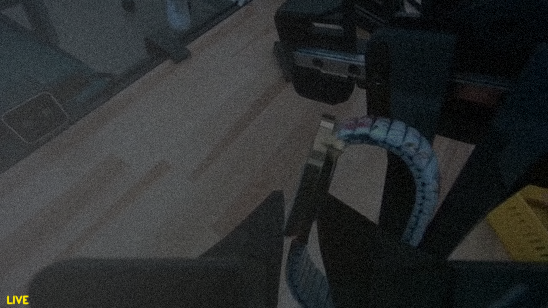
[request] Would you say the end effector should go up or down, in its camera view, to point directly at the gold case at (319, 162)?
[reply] Up.
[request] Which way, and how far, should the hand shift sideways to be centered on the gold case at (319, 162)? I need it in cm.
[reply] Right by 0.3 centimetres.
